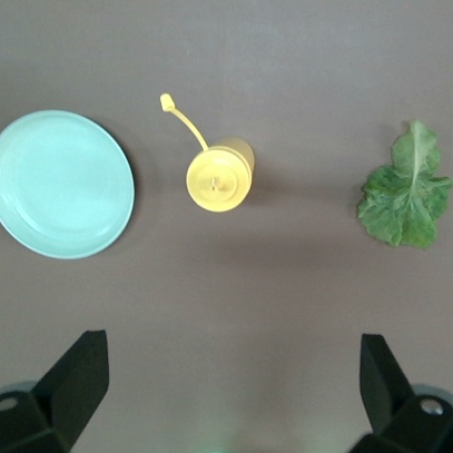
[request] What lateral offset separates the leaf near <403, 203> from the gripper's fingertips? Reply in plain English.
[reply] For the fingers to line up with the leaf near <403, 203>, the hand should shift 0.194 m to the right.
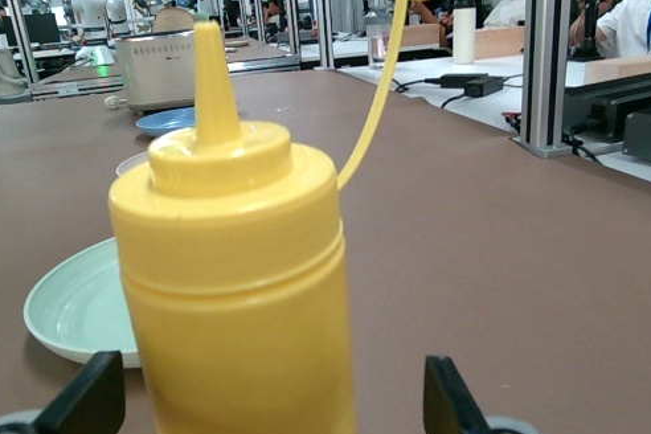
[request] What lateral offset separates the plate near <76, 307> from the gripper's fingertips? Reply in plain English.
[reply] For the fingers to line up with the plate near <76, 307>, the hand should shift 0.164 m to the left.
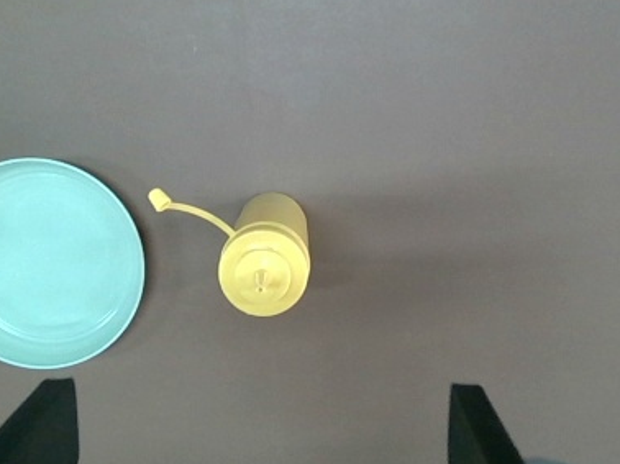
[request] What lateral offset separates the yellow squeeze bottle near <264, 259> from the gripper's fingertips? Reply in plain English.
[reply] For the fingers to line up with the yellow squeeze bottle near <264, 259>, the hand should shift 0.017 m to the left.
